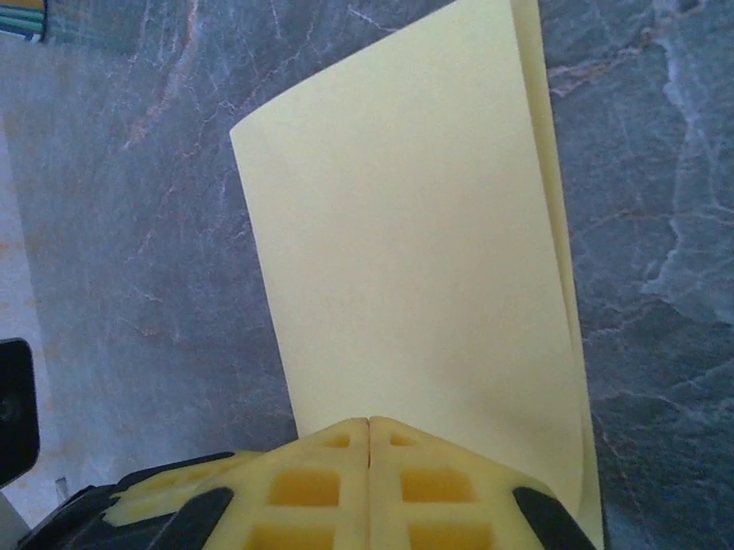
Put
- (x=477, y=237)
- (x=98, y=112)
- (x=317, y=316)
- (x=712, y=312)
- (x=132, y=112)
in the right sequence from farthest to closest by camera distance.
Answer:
(x=98, y=112) > (x=132, y=112) > (x=317, y=316) > (x=477, y=237) > (x=712, y=312)

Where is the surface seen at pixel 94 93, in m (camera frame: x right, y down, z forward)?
(-0.158, -0.102, 0.253)

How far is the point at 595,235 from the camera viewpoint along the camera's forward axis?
7.8 cm

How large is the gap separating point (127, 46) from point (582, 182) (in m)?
0.220

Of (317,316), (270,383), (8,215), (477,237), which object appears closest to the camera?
(477,237)

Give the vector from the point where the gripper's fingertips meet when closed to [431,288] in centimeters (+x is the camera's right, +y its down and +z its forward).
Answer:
(1.4, -3.1, 1.1)

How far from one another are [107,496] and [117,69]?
19.6cm

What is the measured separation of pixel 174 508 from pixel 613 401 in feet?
0.394

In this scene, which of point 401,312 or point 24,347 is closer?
point 401,312

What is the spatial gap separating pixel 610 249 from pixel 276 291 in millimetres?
104

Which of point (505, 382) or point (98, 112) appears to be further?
point (98, 112)

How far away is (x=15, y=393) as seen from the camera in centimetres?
14.2

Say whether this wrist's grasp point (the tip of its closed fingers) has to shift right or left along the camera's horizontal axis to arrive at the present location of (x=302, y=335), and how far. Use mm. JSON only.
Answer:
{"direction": "left", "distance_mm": 23}

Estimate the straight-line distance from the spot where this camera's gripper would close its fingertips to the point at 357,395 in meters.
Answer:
0.037

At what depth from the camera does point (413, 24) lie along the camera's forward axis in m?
0.098

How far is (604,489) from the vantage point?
3.30 inches

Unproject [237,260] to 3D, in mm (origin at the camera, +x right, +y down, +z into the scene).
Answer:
(-50, -4, 167)

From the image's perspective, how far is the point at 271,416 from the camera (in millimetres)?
168

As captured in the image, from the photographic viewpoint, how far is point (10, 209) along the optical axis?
0.518 m

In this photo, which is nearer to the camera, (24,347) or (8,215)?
(24,347)

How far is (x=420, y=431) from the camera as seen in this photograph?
3.23 inches

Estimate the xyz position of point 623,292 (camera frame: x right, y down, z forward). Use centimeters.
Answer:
(4.3, 0.4, 7.7)

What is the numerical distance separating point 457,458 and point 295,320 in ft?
0.277

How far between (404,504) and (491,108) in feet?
0.236

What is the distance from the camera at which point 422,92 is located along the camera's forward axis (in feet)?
0.322

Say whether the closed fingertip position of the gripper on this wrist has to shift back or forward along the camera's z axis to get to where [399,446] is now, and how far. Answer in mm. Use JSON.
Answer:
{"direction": "back", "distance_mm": 17}

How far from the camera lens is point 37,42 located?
323 millimetres
